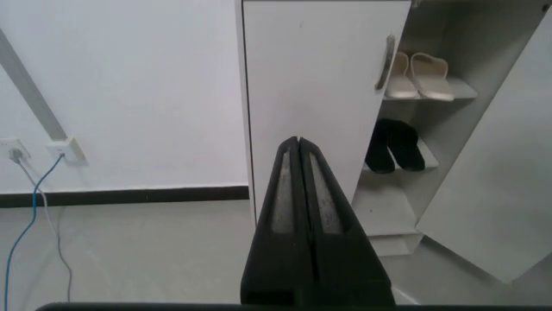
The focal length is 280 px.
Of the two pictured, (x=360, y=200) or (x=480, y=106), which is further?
(x=360, y=200)

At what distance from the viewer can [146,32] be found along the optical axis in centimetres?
59.0

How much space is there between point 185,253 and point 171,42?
56.3 centimetres

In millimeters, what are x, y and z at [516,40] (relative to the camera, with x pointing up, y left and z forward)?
(185, -375, 442)

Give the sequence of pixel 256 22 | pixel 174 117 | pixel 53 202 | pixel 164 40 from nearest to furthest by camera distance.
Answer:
1. pixel 256 22
2. pixel 164 40
3. pixel 174 117
4. pixel 53 202

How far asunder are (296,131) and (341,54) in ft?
0.464

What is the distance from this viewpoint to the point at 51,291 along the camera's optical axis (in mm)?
746

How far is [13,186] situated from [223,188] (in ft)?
2.096

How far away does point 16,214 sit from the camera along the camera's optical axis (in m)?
0.906

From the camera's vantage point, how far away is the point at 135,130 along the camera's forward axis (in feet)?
2.463

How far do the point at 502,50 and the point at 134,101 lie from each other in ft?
2.484

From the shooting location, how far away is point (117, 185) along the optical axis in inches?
34.75

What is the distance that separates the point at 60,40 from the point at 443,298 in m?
1.108

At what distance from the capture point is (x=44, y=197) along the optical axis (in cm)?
88.6

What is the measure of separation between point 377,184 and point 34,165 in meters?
0.997

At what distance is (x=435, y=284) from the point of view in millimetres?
786

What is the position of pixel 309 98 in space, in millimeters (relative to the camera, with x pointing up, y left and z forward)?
(93, -51, 436)

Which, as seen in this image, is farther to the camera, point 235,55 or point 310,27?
point 235,55

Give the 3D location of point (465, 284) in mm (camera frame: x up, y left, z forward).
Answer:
(-351, -530, 789)

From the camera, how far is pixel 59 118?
712 mm

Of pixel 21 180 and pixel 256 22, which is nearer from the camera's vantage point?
pixel 256 22

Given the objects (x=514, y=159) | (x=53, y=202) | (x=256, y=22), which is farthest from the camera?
(x=53, y=202)

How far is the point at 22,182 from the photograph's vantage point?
2.807ft
